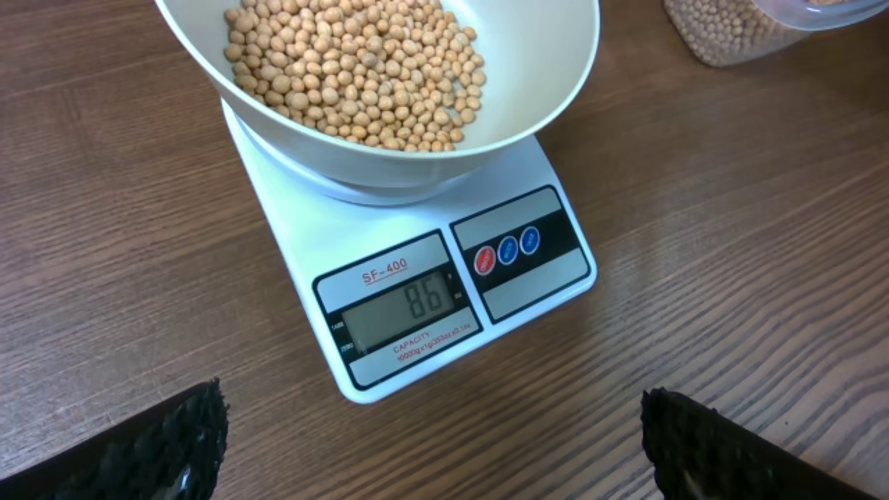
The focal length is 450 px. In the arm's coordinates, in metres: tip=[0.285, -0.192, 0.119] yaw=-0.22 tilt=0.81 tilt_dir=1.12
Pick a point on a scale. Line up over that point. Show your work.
Scale: at (431, 265)
Where the gripper would land: (380, 405)
Error right in the picture ≈ 0.020 m
Error up in the picture ≈ 0.065 m
Picture right, in the arm's axes = (cos(yaw), sin(yaw)) = (cos(-0.22), sin(-0.22)) = (0.976, -0.218)
Picture up, in the arm's axes = (-sin(yaw), cos(yaw)) = (0.218, 0.976)
Move = error right × picture right + error up × picture up = 0.020 × (0.976, -0.218) + 0.065 × (0.218, 0.976) = (0.034, 0.059) m
New position = tip + move = (0.285, -0.192) + (0.034, 0.059) = (0.319, -0.133) m
Distance to move = √(0.034² + 0.059²) = 0.068 m
Lined up already (within 0.02 m)? 0.068 ≥ 0.02, so no
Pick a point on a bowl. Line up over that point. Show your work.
Bowl: at (535, 43)
Where the gripper would land: (380, 405)
Error right in the picture ≈ 0.058 m
Error up in the picture ≈ 0.164 m
Picture right, in the arm's axes = (cos(yaw), sin(yaw)) = (cos(-0.22), sin(-0.22)) = (0.976, -0.218)
Picture up, in the arm's axes = (-sin(yaw), cos(yaw)) = (0.218, 0.976)
Move = error right × picture right + error up × picture up = 0.058 × (0.976, -0.218) + 0.164 × (0.218, 0.976) = (0.092, 0.147) m
New position = tip + move = (0.285, -0.192) + (0.092, 0.147) = (0.377, -0.045) m
Distance to move = √(0.092² + 0.147²) = 0.173 m
Lined up already (within 0.02 m)? 0.173 ≥ 0.02, so no
